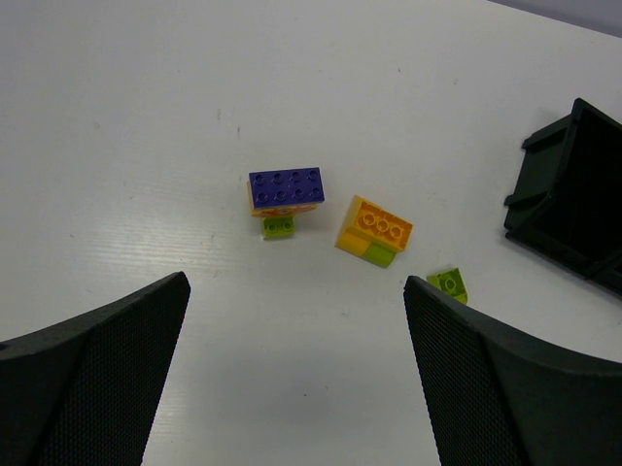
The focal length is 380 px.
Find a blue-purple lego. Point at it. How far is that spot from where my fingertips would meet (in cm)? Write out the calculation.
Where the fingertips would meet: at (294, 280), depth ≈ 14.9 cm
Blue-purple lego: at (277, 188), depth ≈ 32.7 cm
Ahead = object depth - fingertip depth = 32.7 - 14.9 = 17.8 cm
Right of the fingertips ≈ -2.2 cm
Down from the fingertips ≈ -5.8 cm
Distance = √(ahead² + right² + down²) = √(17.8² + (-2.2)² + (-5.8)²) = 18.8 cm
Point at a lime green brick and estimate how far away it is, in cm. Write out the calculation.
Location: (277, 227)
Edges: (262, 229), (293, 226)
Size in the image = √((293 - 262)² + (229 - 226)²) = 31 px
Actual size ≈ 3.2 cm
Depth = focal length · actual size / size in the image = 380 · 3.2 / 31 = 39.2 cm
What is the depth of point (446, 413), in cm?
10.4
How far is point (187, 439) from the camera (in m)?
0.355
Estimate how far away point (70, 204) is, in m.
0.364
